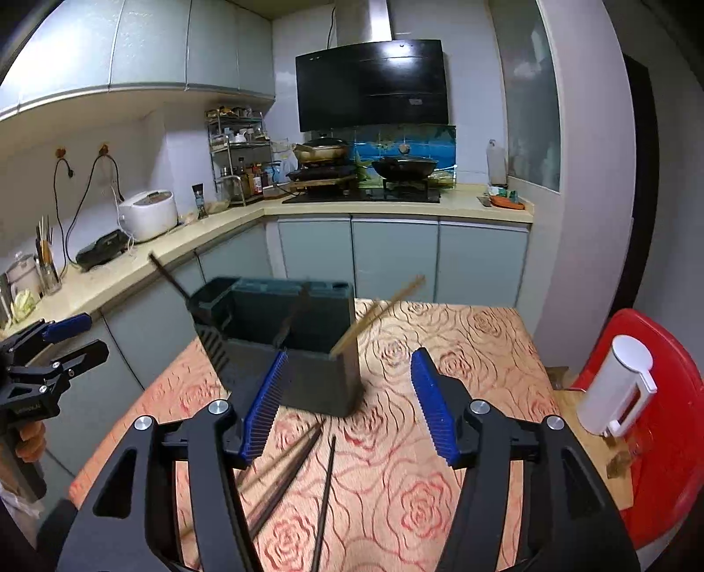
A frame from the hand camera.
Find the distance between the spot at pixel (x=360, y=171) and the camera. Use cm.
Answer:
153.0 cm
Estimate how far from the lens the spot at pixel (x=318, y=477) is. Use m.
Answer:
0.251 m
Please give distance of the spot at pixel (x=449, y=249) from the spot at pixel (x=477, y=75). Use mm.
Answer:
1073 mm
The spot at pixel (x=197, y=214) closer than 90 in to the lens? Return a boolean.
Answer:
True
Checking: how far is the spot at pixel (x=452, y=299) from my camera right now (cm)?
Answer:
113.6 cm
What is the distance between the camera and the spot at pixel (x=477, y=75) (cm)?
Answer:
102.8 cm
